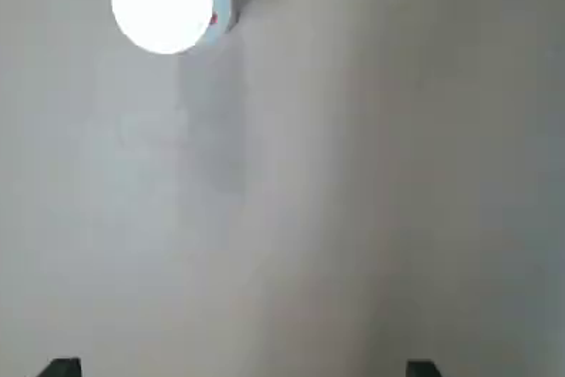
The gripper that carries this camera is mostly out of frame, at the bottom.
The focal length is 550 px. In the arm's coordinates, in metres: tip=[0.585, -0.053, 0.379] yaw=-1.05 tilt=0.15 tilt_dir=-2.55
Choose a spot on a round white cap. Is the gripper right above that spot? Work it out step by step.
Round white cap: at (162, 3)
Going straight down, the gripper lands at: (271, 135)
Error right in the picture ≈ -0.058 m
Error up in the picture ≈ 0.109 m
Picture right, in the arm's axes = (cos(yaw), sin(yaw)) = (cos(-1.05), sin(-1.05)) = (0.498, -0.867)
Picture up, in the arm's axes = (-sin(yaw), cos(yaw)) = (0.867, 0.498)
Move = error right × picture right + error up × picture up = -0.058 × (0.498, -0.867) + 0.109 × (0.867, 0.498) = (0.066, 0.105) m
Goal = tip + move = (0.585, -0.053) + (0.066, 0.105) = (0.651, 0.052) m
Length of the move = √(0.066² + 0.105²) = 0.124 m
Lined up (within 0.02 m)? 0.124 ≥ 0.02, so no
